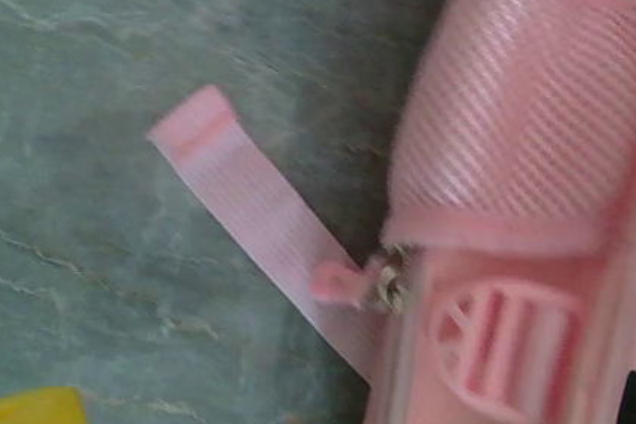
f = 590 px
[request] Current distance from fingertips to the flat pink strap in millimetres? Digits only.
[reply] 111
